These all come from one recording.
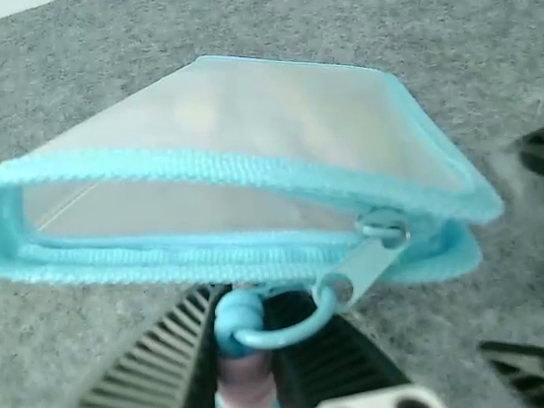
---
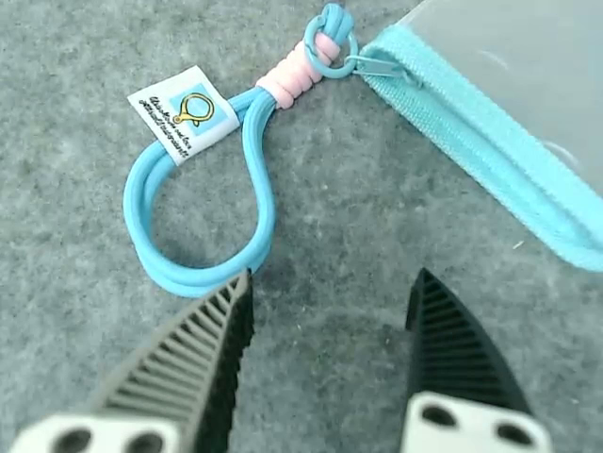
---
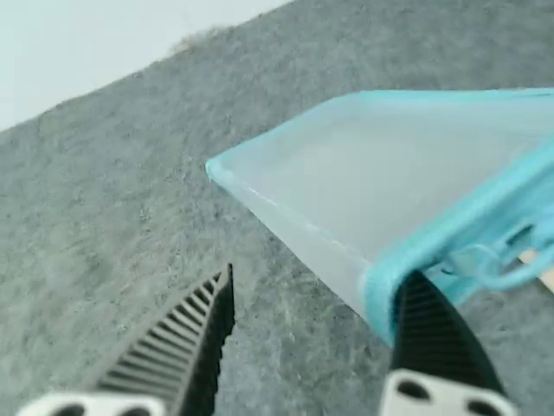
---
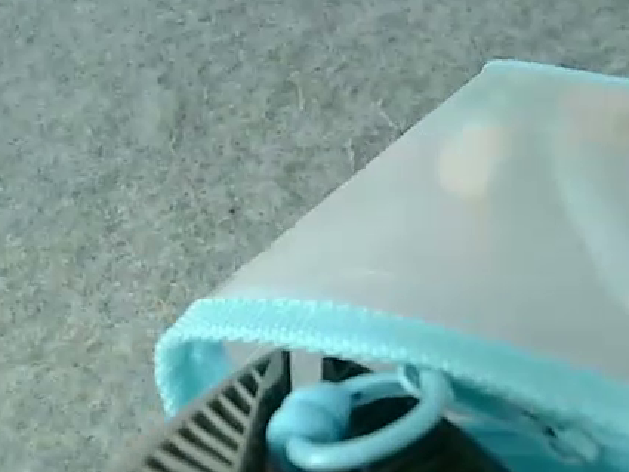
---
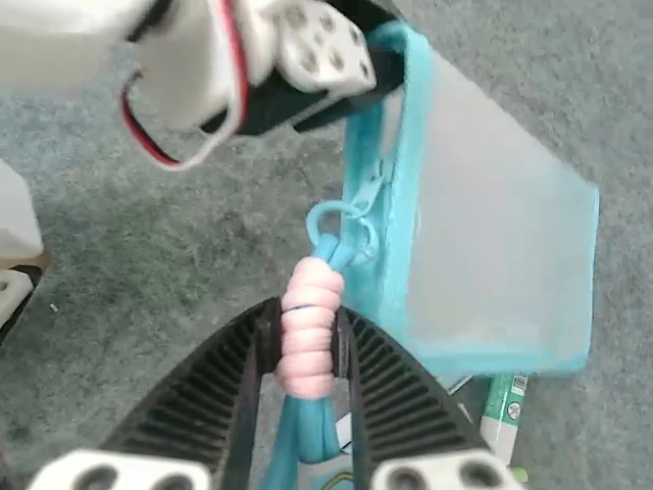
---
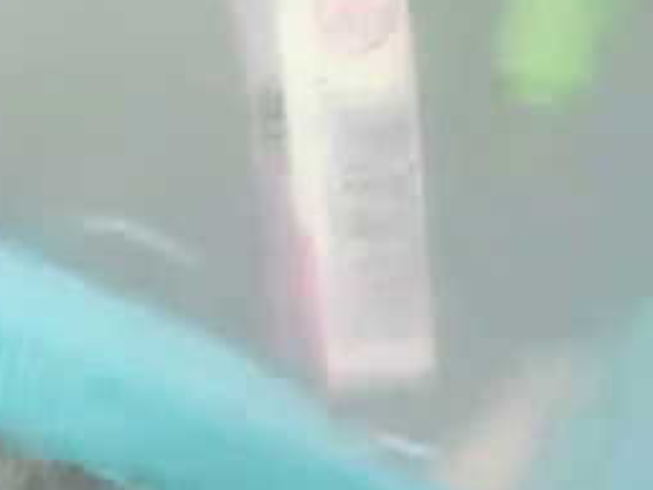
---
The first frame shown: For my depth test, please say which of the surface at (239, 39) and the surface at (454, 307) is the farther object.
surface at (239, 39)

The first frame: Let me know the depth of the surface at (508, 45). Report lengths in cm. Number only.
24.6

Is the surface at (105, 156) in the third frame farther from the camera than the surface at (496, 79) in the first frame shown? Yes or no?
Yes.

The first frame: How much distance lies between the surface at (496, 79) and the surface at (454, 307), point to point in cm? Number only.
12.8

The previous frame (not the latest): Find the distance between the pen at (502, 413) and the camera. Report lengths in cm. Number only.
27.0

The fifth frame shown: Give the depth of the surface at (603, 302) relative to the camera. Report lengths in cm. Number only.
30.8

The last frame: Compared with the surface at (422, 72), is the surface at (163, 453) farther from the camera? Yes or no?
No.

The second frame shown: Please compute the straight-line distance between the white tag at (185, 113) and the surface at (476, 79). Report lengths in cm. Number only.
11.3

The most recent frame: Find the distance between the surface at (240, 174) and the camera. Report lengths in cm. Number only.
20.6

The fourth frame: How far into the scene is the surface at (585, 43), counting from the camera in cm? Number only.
26.1

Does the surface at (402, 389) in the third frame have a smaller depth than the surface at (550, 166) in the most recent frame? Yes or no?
Yes.

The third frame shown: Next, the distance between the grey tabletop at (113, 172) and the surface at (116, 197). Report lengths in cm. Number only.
2.6

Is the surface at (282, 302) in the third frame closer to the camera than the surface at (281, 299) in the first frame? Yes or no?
No.

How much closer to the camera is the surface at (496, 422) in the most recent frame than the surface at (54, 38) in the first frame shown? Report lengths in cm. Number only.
10.7

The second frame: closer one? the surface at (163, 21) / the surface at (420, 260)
surface at (420, 260)

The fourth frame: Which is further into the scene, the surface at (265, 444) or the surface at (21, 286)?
surface at (21, 286)

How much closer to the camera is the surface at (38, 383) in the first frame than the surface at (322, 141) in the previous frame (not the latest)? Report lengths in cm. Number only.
8.0

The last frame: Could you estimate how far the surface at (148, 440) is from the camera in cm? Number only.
14.0

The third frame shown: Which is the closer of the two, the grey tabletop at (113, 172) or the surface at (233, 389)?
surface at (233, 389)

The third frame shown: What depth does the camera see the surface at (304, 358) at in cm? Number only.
21.2

